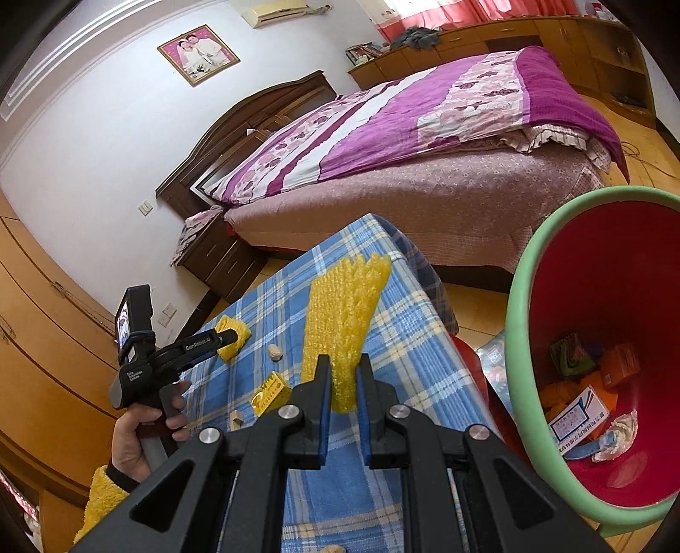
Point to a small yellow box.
column 269, row 392
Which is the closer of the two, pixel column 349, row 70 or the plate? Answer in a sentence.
I can't answer that: there isn't a plate in the photo.
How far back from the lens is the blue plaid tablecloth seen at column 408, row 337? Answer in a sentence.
I'd say 0.201 m.
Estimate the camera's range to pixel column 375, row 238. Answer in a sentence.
Pixel column 375, row 238 sits about 0.308 m away.
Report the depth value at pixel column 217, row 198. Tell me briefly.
Roughly 1.633 m from the viewpoint.
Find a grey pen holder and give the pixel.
I can't see the grey pen holder here.
